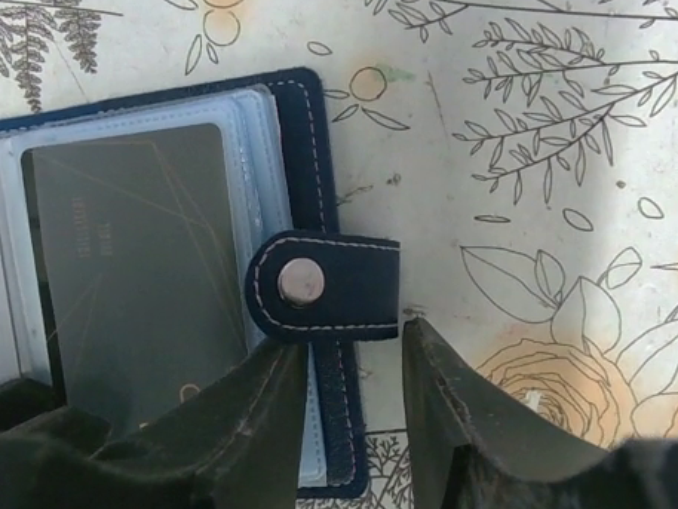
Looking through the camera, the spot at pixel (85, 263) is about 15.8 cm away.
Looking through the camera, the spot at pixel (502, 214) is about 14.6 cm away.
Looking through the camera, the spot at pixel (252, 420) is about 8.7 cm away.
